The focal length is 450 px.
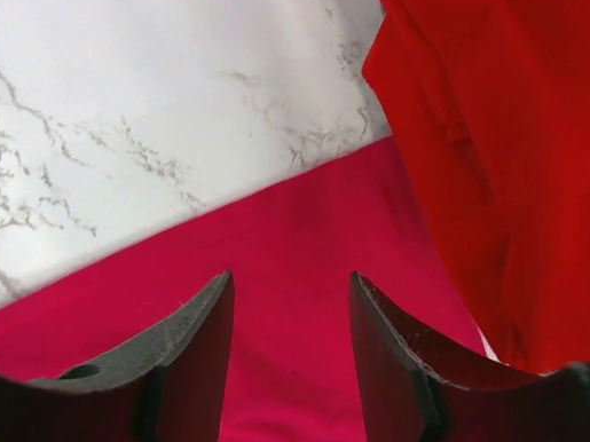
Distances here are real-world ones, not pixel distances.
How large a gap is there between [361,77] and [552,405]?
0.620 feet

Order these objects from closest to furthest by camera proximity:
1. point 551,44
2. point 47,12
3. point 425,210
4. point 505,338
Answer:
point 551,44
point 505,338
point 425,210
point 47,12

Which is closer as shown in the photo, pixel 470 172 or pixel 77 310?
pixel 470 172

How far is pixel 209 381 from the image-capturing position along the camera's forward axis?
4.20 inches

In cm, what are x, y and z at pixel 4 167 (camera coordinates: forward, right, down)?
(21.4, -14.0, -2.6)

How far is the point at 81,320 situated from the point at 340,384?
131 mm

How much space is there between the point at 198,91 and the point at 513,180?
14.5 centimetres

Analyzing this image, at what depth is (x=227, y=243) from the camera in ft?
0.70

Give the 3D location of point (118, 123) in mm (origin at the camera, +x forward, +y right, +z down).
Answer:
(212, -83, -46)

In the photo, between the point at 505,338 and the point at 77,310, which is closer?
the point at 505,338

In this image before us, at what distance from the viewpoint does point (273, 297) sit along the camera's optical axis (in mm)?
214

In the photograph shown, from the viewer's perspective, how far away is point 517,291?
12.8 cm

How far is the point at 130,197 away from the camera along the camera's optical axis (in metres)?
0.21

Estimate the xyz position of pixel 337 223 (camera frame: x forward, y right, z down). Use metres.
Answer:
(0.212, 0.020, 0.001)

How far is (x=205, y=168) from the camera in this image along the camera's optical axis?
213 millimetres

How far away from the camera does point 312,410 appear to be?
8.53 inches

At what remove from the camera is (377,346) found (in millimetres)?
100

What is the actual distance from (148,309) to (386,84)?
151 mm

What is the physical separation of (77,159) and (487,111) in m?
0.18

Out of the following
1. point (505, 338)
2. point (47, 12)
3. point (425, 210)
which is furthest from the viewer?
point (47, 12)

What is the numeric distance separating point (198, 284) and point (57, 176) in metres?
0.09

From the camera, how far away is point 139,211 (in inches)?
8.48
